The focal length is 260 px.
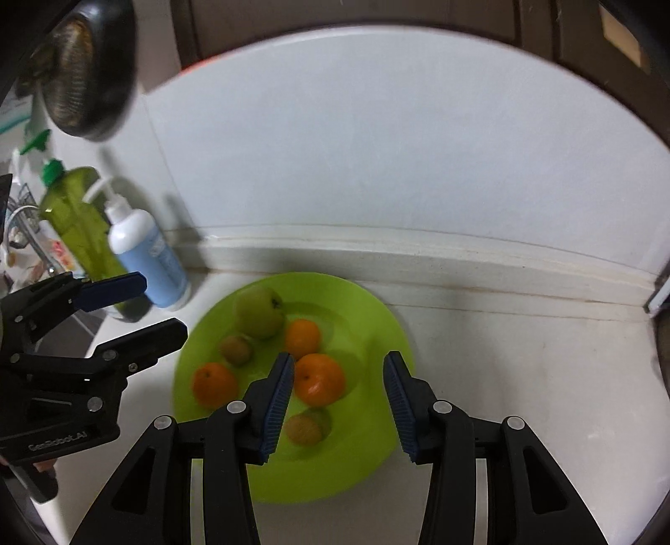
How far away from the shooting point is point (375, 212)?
23.6cm

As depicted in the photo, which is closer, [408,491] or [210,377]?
[408,491]

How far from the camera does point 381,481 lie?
0.15m

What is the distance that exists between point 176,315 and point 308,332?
0.19 metres

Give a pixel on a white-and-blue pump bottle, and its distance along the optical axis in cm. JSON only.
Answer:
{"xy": [147, 256], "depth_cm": 21.8}

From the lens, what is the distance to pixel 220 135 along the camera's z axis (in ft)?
0.63

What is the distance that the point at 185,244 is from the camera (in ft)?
0.99

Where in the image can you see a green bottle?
(78,218)

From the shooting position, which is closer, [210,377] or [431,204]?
[210,377]

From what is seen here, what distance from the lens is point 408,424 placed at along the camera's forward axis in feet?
0.25

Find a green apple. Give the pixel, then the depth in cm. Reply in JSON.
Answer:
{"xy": [258, 312], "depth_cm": 21.6}

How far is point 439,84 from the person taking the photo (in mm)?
133

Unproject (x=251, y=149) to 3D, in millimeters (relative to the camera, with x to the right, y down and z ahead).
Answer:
(-79, -127, 201)

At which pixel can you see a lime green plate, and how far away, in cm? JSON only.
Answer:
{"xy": [369, 306], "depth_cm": 24.0}

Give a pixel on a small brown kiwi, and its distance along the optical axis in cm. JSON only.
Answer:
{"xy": [235, 350], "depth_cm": 21.5}

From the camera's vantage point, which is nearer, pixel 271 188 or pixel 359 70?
pixel 359 70

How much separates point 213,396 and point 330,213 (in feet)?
0.65

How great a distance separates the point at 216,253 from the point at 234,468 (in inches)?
11.61

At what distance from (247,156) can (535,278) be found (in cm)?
32.7

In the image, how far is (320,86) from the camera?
15.1 centimetres

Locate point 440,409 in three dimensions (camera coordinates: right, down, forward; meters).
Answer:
(0.033, 0.040, 0.074)

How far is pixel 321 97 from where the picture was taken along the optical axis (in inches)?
6.24
